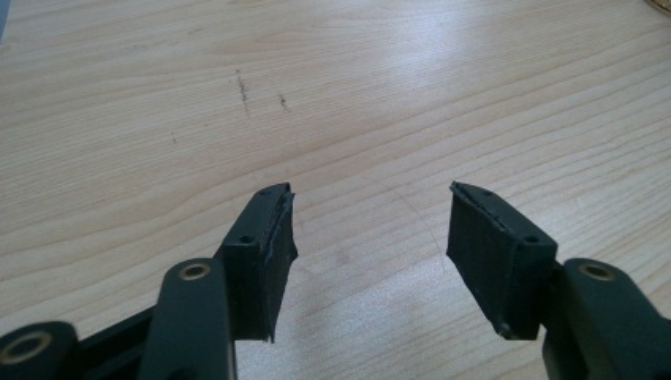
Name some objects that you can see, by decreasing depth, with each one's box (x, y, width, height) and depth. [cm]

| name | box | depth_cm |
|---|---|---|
| gold metal round object | [179, 263, 31, 17] | 8.3 |
| gold metal round object | [579, 263, 37, 19] | 8.2 |

